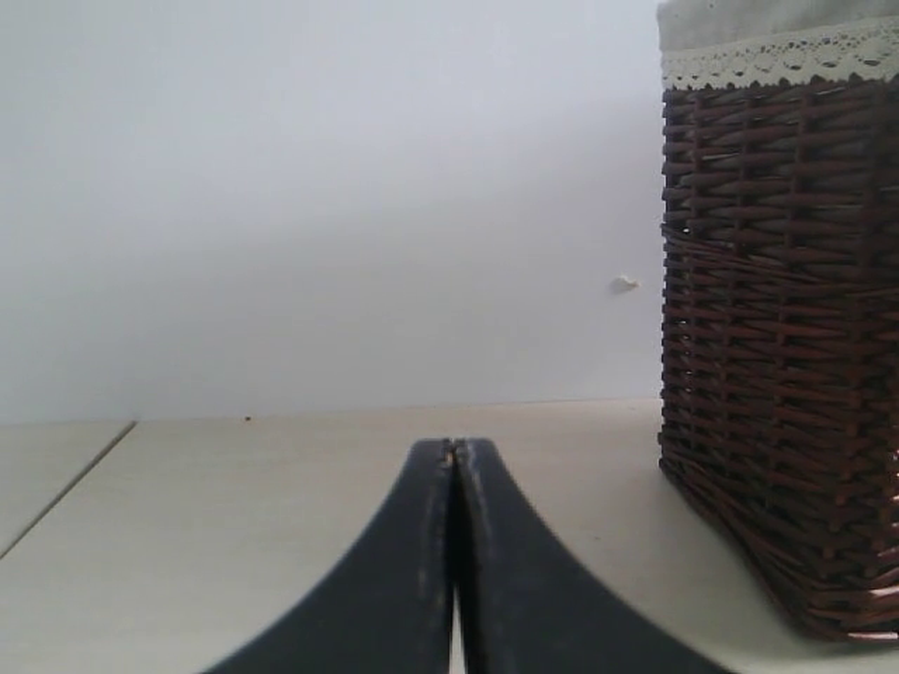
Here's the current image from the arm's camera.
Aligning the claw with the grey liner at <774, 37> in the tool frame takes 6.4 inches right and 3.0 inches up.
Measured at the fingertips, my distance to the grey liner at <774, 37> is 12.9 inches.
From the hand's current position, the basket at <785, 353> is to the right.
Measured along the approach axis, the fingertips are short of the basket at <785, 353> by 9.6 inches.
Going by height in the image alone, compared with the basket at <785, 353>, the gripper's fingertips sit lower.
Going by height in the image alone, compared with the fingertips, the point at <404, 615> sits lower.
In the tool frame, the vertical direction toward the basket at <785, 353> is down.
